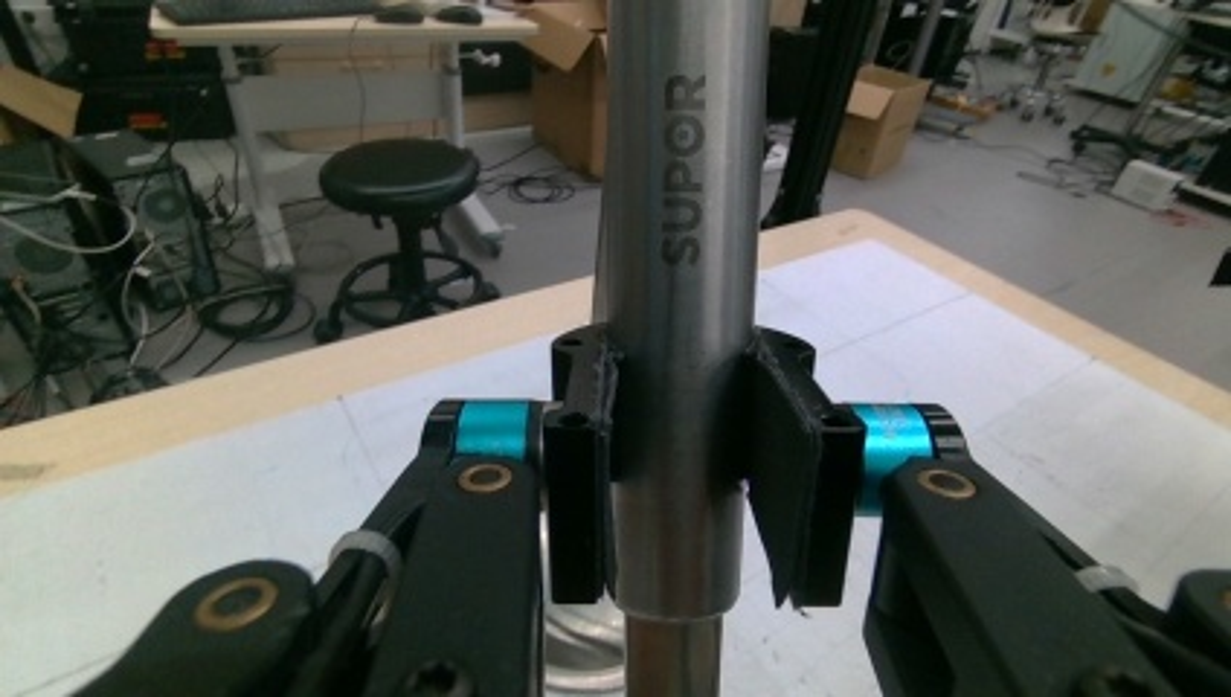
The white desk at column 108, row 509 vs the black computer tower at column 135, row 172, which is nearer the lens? The white desk.
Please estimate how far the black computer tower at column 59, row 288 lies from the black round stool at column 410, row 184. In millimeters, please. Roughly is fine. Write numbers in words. Seven hundred nineteen millimetres.
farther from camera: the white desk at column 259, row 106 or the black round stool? The white desk.
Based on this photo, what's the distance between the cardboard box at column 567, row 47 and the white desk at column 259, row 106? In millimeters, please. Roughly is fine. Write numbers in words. Nine hundred forty-seven millimetres.
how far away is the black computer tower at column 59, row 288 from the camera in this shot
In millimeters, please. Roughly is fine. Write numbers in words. One thousand two hundred eight millimetres.
